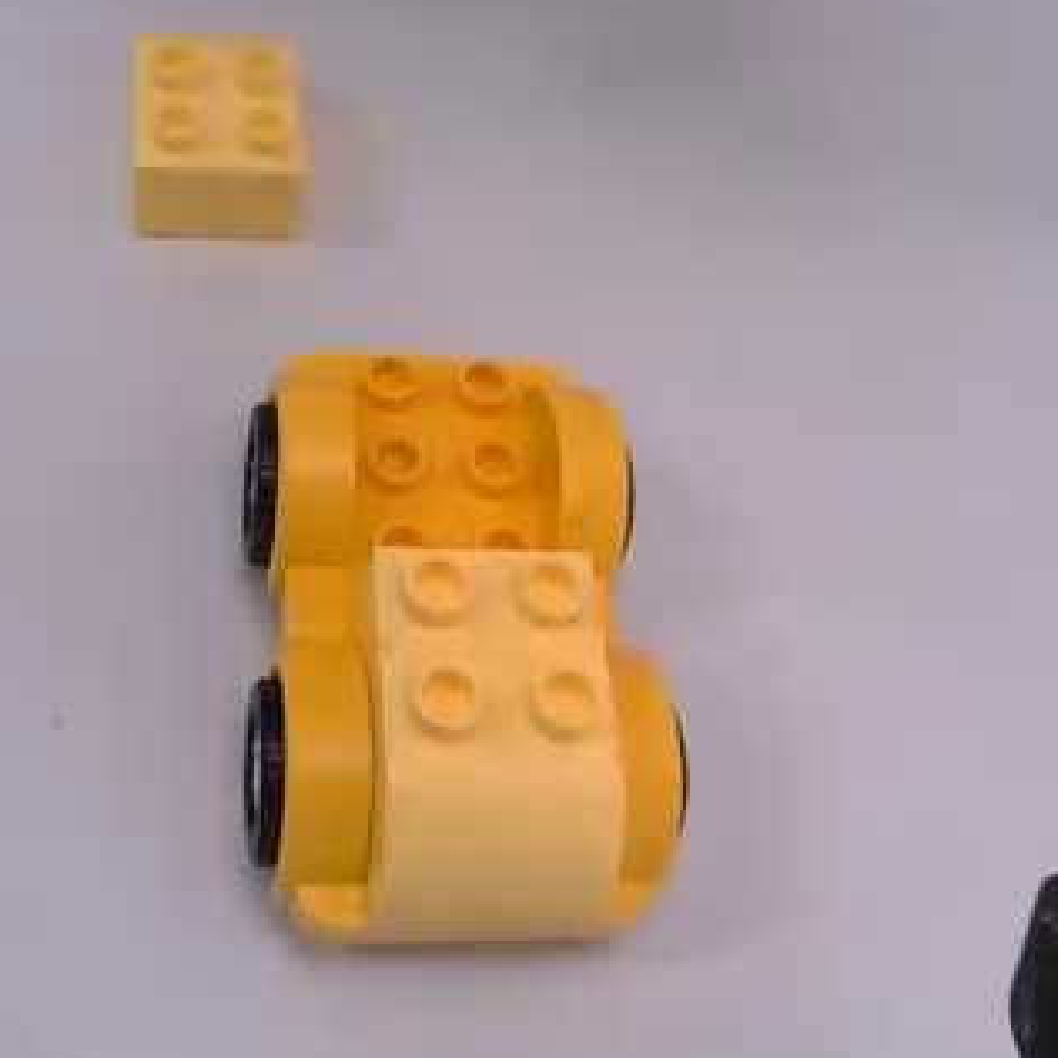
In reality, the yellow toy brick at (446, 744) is 0.058 m wide.
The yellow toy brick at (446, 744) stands 0.044 m high.
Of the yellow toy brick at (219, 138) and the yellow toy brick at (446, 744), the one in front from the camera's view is the yellow toy brick at (446, 744).
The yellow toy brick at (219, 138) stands 0.022 m high.
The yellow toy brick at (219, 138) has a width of 0.031 m.
